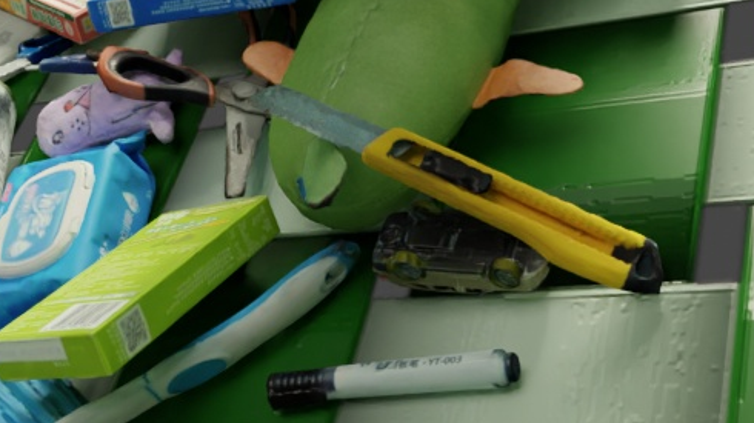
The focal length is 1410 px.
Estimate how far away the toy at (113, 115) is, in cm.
93.9
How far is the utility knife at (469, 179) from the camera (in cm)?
68.1
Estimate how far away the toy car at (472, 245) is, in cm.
70.4
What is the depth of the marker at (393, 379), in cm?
68.0
